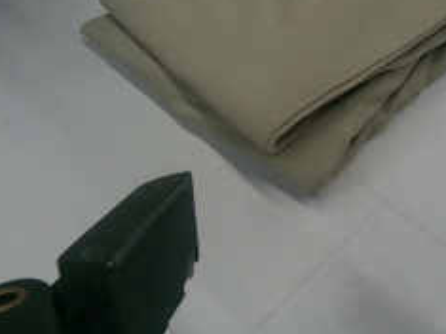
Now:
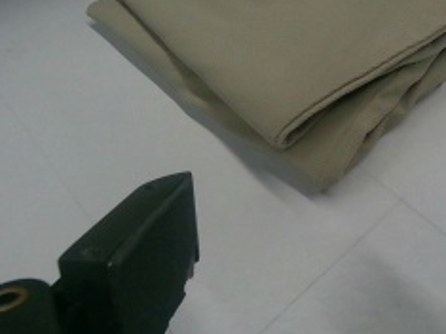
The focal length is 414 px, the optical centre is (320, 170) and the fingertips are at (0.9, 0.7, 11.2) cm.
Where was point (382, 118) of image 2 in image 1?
[365, 124]
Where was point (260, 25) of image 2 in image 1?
[250, 38]
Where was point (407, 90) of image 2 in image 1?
[388, 97]
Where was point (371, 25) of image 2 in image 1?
[353, 36]
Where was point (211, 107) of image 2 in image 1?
[204, 116]
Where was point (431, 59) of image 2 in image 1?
[410, 66]
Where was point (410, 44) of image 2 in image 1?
[390, 52]
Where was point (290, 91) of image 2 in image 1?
[279, 99]
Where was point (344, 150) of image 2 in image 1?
[331, 155]
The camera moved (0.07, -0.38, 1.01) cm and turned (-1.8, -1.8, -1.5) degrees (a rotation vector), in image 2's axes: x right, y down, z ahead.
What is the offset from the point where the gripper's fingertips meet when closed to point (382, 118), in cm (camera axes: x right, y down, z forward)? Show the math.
In image 1: (365, 124)
Lens distortion: small
Corrected for the turn = (365, 124) rotated by (1.8, 1.8, 1.5) degrees = (380, 112)
Shift in y = 112 − 118 = -6 px, too small to triangulate
Depth ≈ 16.6 cm
Right of the camera = (x − centre x) × depth / focal length = (382 − 320) × 16.6 / 414 = 2.5 cm
Down from the camera = (y − centre y) × depth / focal length = (118 − 170) × 16.6 / 414 = -2.1 cm
From the fingertips = (right, down, depth) − fingertips = (2.5, -2.1, 16.6) − (0.9, 0.7, 11.2) = (1.6, -2.8, 5.4) cm
Is that point where the fingertips would close? no
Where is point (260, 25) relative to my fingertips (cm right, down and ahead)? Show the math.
In image 1: (250, 38)
Lens distortion: small
Corrected for the turn = (250, 38) rotated by (1.8, 1.8, 1.5) degrees = (266, 23)
Shift in x = 266 − 260 = 6 px, too small to triangulate
Depth ≈ 18.9 cm
Right of the camera = (x − centre x) × depth / focal length = (260 − 320) × 18.9 / 414 = -2.7 cm
Down from the camera = (y − centre y) × depth / focal length = (25 − 170) × 18.9 / 414 = -6.6 cm
From the fingertips = (right, down, depth) − fingertips = (-2.7, -6.6, 18.9) − (0.9, 0.7, 11.2) = (-3.6, -7.3, 7.7) cm
Is that point where the fingertips would close? no
